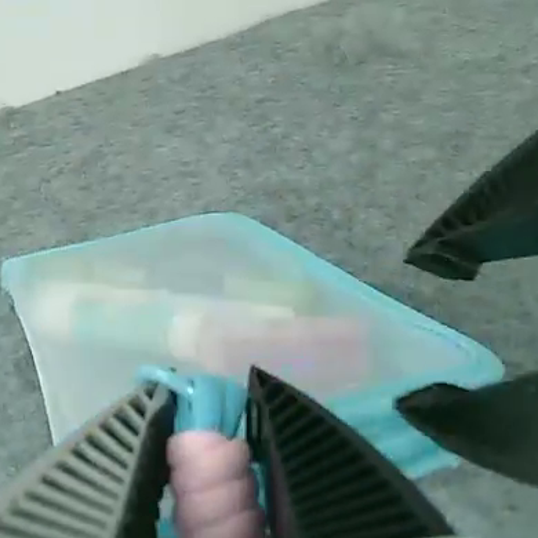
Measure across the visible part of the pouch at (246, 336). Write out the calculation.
Physical span ≈ 22.7 cm
Edge pixels: (18, 314), (501, 362)
Apparent span = sqrt((501 - 18)^2 + (362 - 314)^2) = 485 px
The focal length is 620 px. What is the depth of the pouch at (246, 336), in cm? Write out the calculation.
Depth = focal length * physical span / apparent span = 620 * 22.7 / 485 = 29.0 cm
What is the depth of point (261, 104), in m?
0.424
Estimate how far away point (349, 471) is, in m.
0.093
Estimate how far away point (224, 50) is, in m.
0.474
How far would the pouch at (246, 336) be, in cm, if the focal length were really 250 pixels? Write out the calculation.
Depth = focal length * physical span / apparent span = 250 * 22.7 / 485 = 11.7 cm
